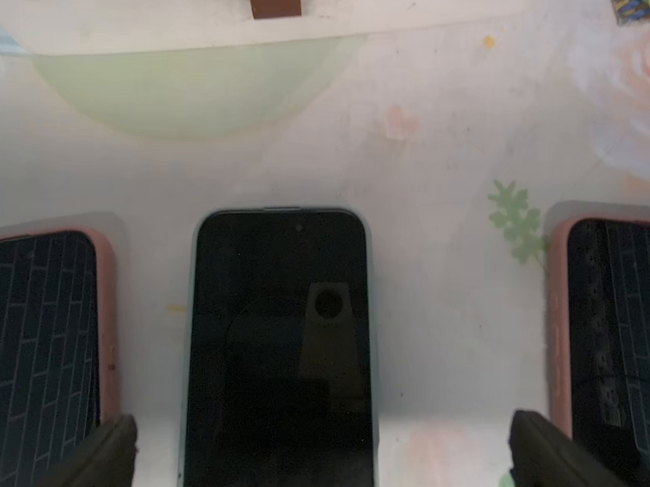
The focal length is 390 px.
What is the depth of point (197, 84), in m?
0.185
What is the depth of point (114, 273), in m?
0.164
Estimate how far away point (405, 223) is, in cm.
17.0
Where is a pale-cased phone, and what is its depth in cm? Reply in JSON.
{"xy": [279, 356], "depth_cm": 15.1}
